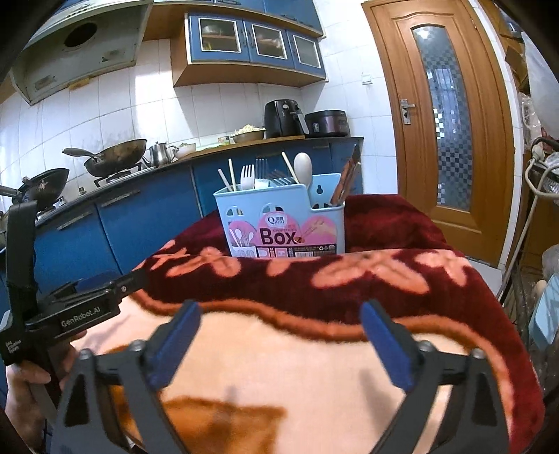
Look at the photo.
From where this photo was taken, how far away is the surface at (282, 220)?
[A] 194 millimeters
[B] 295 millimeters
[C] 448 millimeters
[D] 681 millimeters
[B]
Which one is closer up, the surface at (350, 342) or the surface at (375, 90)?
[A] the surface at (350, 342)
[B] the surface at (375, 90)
[A]
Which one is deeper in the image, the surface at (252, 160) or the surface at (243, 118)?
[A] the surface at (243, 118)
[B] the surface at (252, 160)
[A]
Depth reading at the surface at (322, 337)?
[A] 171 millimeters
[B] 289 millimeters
[A]
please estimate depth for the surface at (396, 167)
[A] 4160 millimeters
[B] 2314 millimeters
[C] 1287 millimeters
[C]
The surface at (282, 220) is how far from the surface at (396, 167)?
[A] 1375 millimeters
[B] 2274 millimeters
[A]
